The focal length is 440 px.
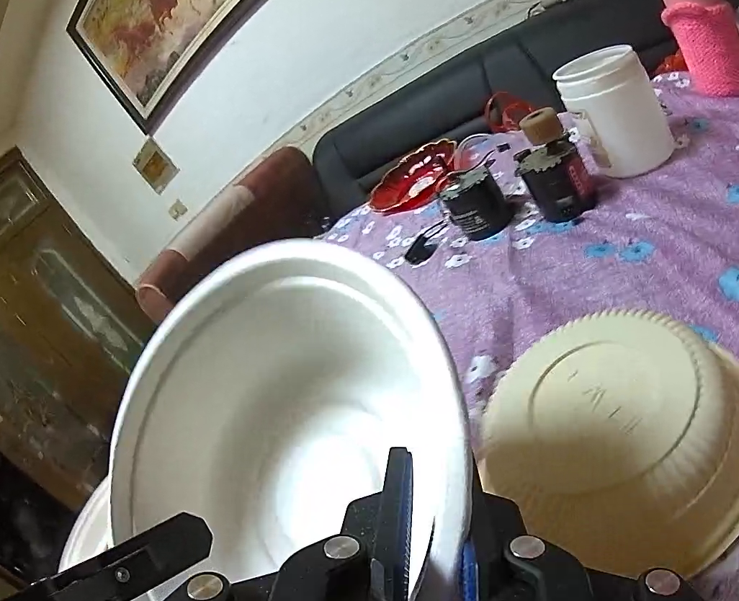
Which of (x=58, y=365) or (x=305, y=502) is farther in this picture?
(x=58, y=365)

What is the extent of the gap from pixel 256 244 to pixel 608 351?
1.613 meters

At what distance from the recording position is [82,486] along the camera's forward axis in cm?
244.5

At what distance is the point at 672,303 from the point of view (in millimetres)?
213

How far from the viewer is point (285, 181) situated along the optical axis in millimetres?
1861

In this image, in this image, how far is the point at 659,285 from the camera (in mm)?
228

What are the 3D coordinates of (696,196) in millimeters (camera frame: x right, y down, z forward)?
(240, -86, 258)

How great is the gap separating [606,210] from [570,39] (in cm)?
115.4

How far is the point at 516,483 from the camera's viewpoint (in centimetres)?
15.1

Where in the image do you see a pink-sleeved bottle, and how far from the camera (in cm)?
(706, 41), 29.7 cm

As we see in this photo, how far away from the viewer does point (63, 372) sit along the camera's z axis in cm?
261.3

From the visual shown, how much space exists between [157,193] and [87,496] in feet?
6.952

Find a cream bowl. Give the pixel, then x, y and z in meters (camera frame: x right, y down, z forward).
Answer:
(632, 445), at (0.091, 0.049, 0.128)

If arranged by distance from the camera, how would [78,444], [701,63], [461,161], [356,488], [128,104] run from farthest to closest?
[78,444] > [128,104] > [461,161] > [701,63] > [356,488]

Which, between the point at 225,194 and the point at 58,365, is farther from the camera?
the point at 58,365

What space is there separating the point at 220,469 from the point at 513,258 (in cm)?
27.8

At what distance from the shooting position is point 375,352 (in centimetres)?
14.9

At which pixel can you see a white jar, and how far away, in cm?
(614, 109), 30.5 cm

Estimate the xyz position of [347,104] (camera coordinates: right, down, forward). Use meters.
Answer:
(-0.112, -0.851, 1.789)

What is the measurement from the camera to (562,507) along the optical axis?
0.432 ft
